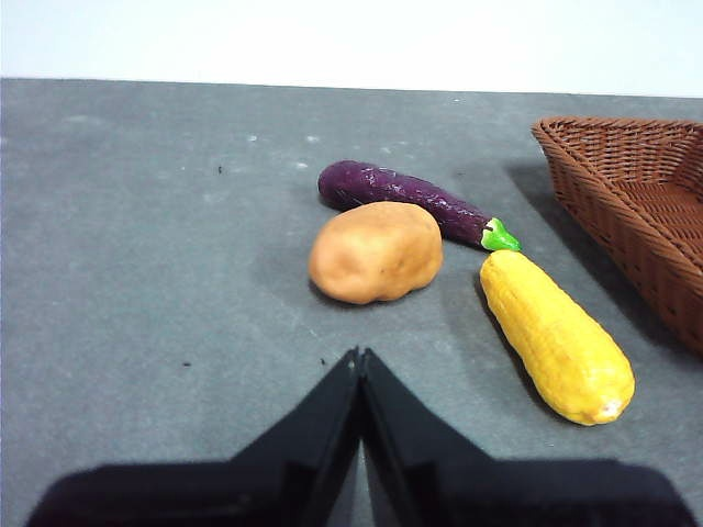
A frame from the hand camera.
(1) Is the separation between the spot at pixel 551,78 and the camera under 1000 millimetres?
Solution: Yep
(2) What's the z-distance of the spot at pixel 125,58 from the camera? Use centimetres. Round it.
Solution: 65
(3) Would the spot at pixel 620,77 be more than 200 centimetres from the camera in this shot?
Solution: Nope
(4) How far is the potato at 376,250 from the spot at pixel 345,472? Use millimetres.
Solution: 186
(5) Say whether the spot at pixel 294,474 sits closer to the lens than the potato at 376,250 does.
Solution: Yep
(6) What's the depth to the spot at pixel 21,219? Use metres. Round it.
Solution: 0.37
